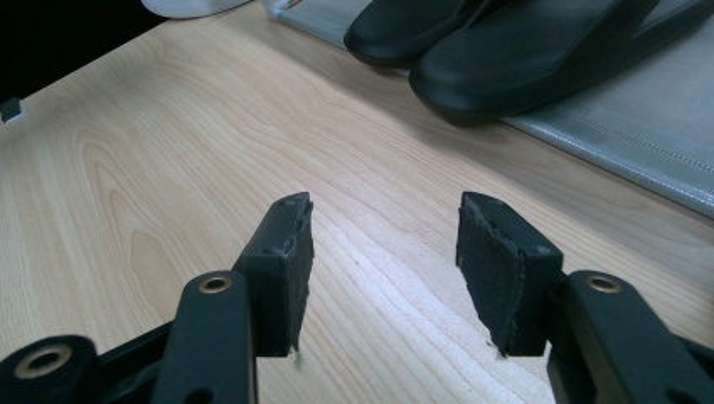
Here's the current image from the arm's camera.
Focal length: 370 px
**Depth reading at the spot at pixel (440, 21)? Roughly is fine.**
Around 28 centimeters

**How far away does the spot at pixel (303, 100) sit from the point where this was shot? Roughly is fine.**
Around 32 centimeters

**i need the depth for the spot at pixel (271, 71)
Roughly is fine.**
Around 35 centimeters

